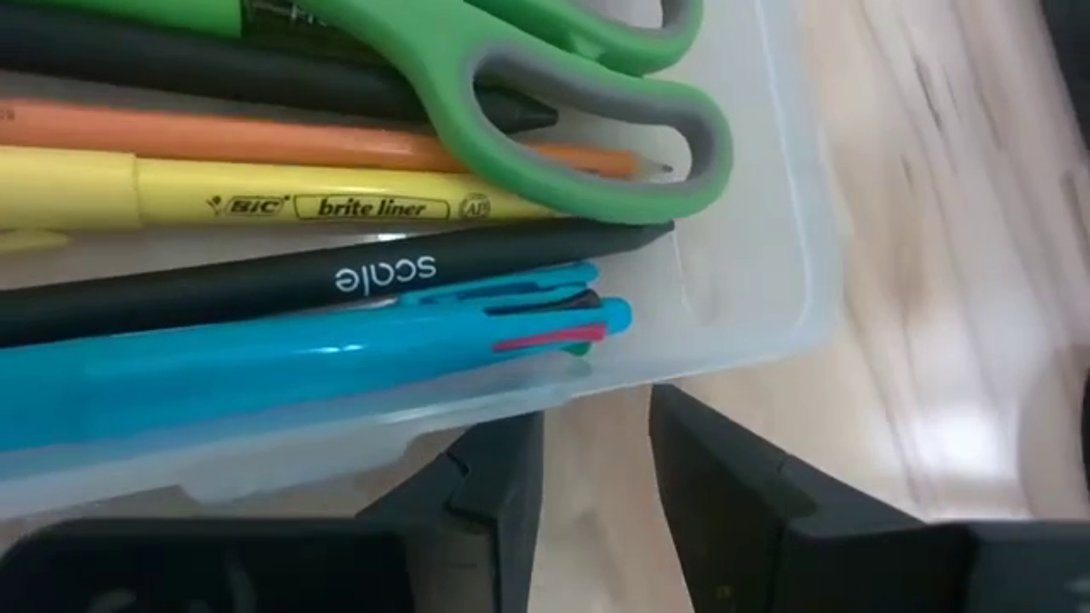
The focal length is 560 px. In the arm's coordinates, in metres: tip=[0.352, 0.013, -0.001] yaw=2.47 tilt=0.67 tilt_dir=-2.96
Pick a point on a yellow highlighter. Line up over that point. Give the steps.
Yellow highlighter: at (309, 210)
Going straight down, the gripper lands at: (560, 402)
Gap right in the image ≈ -0.054 m
Gap up in the image ≈ 0.032 m
Image right, in the arm's axes = (cos(yaw), sin(yaw)) = (cos(2.47), sin(2.47)) = (-0.783, 0.622)
Image up, in the arm's axes = (-sin(yaw), cos(yaw)) = (-0.622, -0.783)
Move = gap right * image right + gap up * image up = -0.054 * (-0.783, 0.622) + 0.032 * (-0.622, -0.783) = (0.022, -0.059) m
Target = tip + move = (0.352, 0.013) + (0.022, -0.059) = (0.374, -0.046) m
Distance to move = sqrt(0.022^2 + (-0.059)^2) = 0.063 m
Lined up before the move (within 0.02 m)? 0.063 >= 0.02, so no
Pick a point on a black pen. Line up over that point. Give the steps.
Black pen: at (343, 281)
Going straight down, the gripper lands at: (560, 402)
Gap right in the image ≈ -0.048 m
Gap up in the image ≈ 0.020 m
Image right, in the arm's axes = (cos(yaw), sin(yaw)) = (cos(2.47), sin(2.47)) = (-0.783, 0.622)
Image up, in the arm's axes = (-sin(yaw), cos(yaw)) = (-0.622, -0.783)
Move = gap right * image right + gap up * image up = -0.048 * (-0.783, 0.622) + 0.020 * (-0.622, -0.783) = (0.025, -0.046) m
Target = tip + move = (0.352, 0.013) + (0.025, -0.046) = (0.377, -0.033) m
Distance to move = sqrt(0.025^2 + (-0.046)^2) = 0.052 m
Lined up before the move (within 0.02 m)? 0.052 >= 0.02, so no
